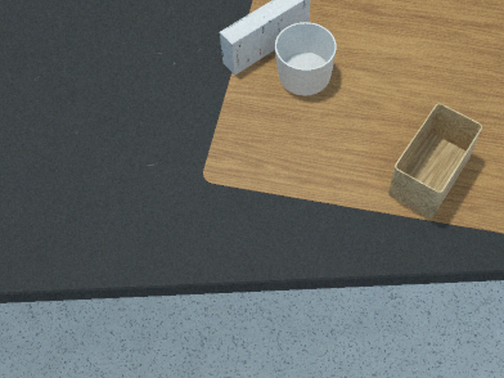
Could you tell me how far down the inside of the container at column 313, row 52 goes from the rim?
2.1 inches.
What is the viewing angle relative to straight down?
28°.
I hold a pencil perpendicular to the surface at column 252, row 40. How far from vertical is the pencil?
89°.
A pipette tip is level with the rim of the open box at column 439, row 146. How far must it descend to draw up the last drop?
2.4 inches.
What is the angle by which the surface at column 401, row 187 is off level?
90°.
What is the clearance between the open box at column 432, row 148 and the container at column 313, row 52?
5.3 inches.
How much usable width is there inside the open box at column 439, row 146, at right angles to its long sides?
2.2 inches.
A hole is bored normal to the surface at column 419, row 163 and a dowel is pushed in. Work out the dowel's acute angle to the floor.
89°.
